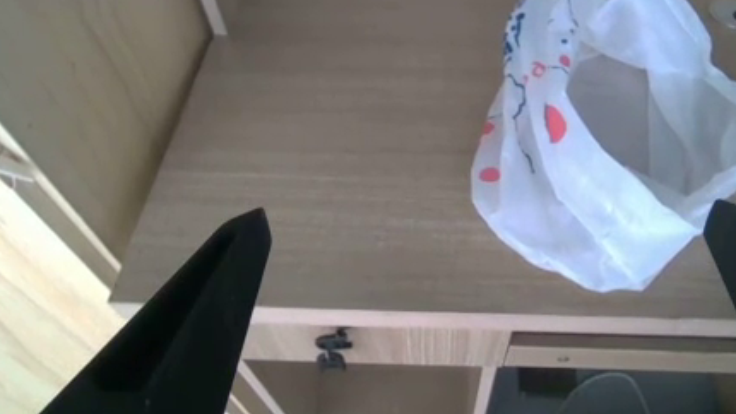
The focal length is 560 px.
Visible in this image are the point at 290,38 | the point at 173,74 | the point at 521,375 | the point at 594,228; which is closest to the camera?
the point at 594,228

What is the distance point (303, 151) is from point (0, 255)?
9.86 inches

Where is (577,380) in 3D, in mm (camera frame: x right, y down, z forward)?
(405, 338, 1063)

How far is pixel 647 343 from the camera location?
47.3cm

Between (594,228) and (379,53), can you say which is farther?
(379,53)

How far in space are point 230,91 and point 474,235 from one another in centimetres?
28.2

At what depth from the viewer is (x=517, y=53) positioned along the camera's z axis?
1.518ft

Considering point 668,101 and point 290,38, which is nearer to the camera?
point 668,101

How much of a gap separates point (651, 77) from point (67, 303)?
577 millimetres

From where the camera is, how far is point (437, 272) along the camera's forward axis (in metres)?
0.433

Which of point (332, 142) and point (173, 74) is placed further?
point (173, 74)

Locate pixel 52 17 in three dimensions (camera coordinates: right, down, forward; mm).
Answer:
(-211, -126, 421)

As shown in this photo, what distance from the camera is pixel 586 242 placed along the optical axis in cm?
38.6

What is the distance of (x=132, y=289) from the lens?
17.63 inches

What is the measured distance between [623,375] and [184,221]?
90.5 cm

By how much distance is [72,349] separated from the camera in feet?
2.108

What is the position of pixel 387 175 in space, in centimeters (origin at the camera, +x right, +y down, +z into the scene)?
(1.7, -2.6, 49.7)

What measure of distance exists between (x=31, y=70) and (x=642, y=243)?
1.360 feet

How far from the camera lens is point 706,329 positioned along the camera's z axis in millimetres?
395

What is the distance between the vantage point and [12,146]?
39.5cm

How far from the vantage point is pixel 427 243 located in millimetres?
451

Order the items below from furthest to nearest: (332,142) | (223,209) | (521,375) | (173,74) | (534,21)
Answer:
(521,375)
(173,74)
(332,142)
(223,209)
(534,21)

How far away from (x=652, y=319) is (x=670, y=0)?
300 millimetres
